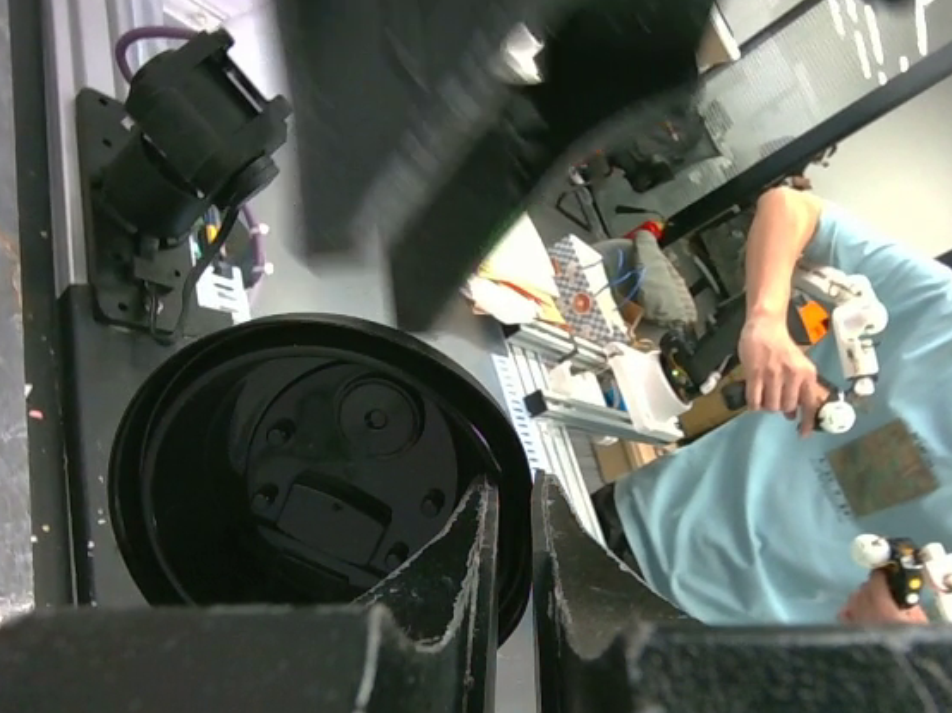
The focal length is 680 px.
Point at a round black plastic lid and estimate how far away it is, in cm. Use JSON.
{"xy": [308, 464], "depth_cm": 15.3}
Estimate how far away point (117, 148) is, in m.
0.487
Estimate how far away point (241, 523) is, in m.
0.160
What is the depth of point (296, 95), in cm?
12.4
